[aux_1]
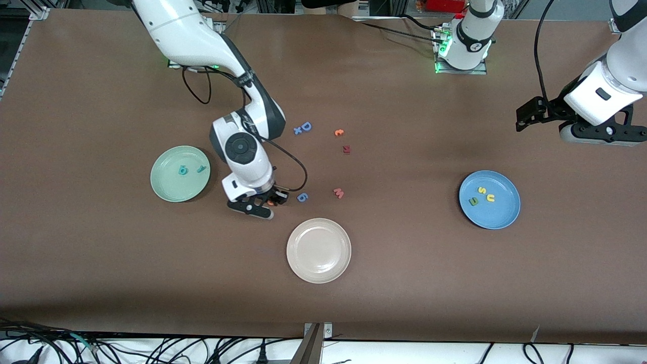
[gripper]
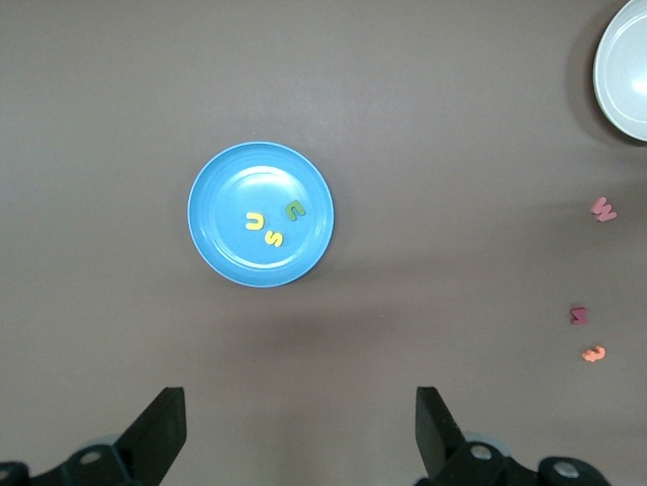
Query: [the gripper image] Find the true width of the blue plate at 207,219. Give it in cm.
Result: 19.9 cm
